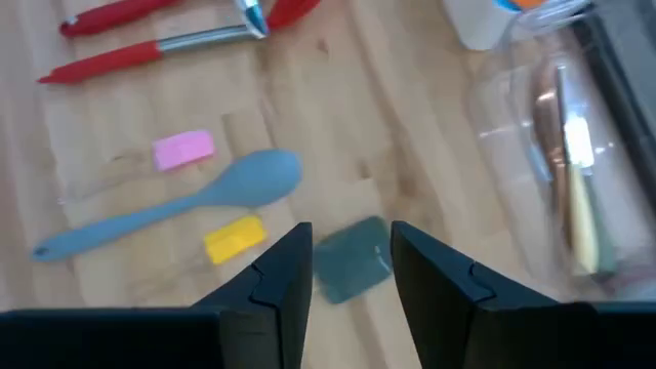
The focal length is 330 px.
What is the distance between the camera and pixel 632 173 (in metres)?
0.351

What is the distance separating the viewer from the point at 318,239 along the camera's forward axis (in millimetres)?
337

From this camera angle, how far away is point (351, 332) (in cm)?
32.6

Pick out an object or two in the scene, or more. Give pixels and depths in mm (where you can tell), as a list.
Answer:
- pink block (186, 149): 342 mm
- clear container (559, 154)
- blue-grey spoon (175, 208): 335 mm
- yellow block (234, 238): 331 mm

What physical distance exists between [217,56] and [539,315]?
38.2 centimetres

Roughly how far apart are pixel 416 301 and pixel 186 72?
0.355 metres

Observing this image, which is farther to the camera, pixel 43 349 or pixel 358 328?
pixel 358 328

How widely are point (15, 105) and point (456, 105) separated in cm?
46.9

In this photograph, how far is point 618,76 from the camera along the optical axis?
1.143ft

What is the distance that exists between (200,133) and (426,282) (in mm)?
318

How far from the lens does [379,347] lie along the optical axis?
0.324 m

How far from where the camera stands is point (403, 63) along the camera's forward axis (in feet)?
1.194

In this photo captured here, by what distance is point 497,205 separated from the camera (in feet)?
1.133

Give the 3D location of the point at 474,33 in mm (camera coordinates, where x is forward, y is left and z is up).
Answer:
(340, -152, 154)

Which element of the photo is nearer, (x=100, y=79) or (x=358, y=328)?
(x=358, y=328)

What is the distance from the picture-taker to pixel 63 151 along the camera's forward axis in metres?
0.344

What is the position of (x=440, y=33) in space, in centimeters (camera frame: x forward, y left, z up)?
(36.9, -12.7, 16.7)
